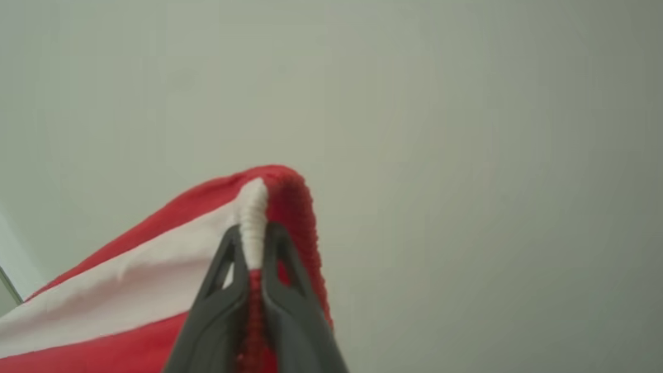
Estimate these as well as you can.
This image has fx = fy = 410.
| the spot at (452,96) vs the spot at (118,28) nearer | The spot at (452,96). |
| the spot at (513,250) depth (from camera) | 0.458m. |
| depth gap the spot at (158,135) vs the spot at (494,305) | 0.076m. |
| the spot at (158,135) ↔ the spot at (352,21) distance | 0.310m. |
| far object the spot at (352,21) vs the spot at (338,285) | The spot at (338,285). |
